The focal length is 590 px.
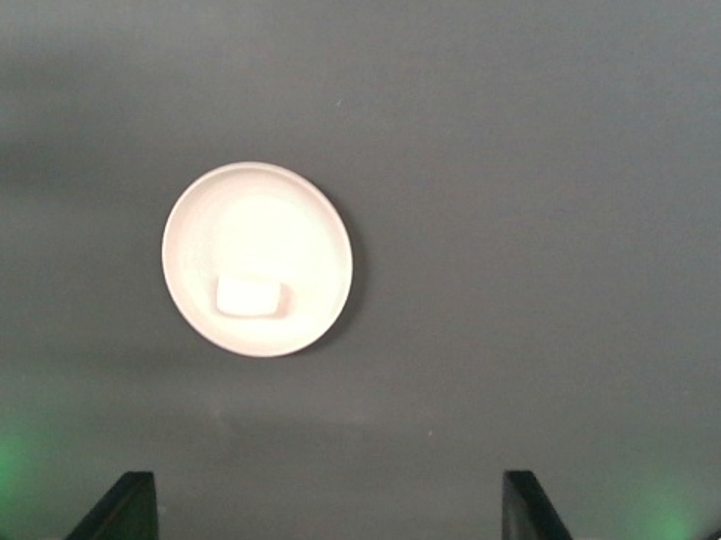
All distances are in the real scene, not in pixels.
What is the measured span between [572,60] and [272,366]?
0.42 m

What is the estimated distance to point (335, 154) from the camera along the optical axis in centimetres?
58.3

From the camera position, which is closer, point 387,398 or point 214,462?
point 387,398

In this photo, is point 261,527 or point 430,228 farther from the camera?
point 261,527

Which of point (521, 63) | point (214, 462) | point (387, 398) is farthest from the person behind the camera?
point (214, 462)

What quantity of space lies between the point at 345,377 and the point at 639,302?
1.001 ft

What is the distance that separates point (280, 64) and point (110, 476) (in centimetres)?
51.3

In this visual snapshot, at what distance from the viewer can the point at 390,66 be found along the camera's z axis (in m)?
0.56

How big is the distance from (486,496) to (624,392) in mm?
185

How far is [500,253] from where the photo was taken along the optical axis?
0.58 metres

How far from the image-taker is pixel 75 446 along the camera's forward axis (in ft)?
2.28

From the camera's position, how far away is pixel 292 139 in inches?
23.04

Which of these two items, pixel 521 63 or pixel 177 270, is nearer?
pixel 521 63

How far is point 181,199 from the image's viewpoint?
58.8 cm

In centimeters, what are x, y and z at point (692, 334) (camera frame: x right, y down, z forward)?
(32.6, 6.4, 57.6)

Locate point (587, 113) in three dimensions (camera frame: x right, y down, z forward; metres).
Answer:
(0.209, -0.144, 0.546)

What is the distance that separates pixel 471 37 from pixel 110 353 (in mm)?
504

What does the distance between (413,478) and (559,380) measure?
19.2 cm

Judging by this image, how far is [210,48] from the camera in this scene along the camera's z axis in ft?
1.89

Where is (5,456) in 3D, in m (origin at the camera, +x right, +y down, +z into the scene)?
(-0.435, 0.229, 0.710)

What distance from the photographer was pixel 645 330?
0.58 meters

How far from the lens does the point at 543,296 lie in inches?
23.08

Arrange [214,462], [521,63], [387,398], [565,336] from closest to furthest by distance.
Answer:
[521,63] < [565,336] < [387,398] < [214,462]
